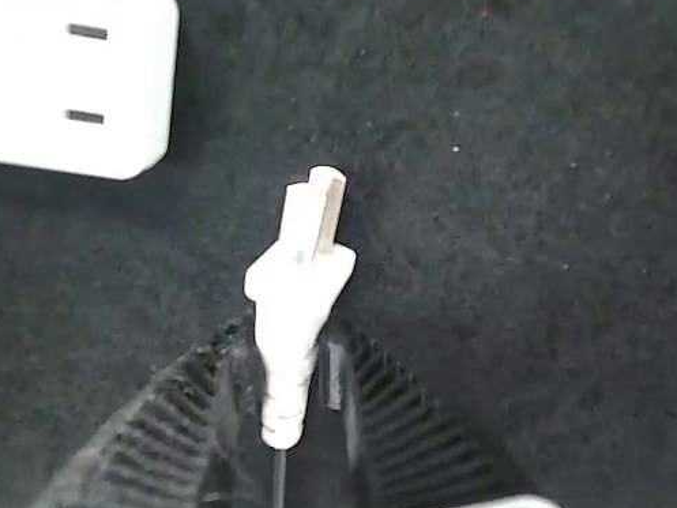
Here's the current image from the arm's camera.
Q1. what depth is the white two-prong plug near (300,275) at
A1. 110 millimeters

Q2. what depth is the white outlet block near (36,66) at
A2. 86 millimeters

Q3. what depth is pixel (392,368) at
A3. 109 millimeters

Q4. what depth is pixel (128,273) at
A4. 119 millimeters

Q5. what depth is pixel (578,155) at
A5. 114 millimeters

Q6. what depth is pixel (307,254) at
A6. 110 millimeters

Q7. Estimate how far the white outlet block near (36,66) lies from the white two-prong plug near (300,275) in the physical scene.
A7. 52 millimeters

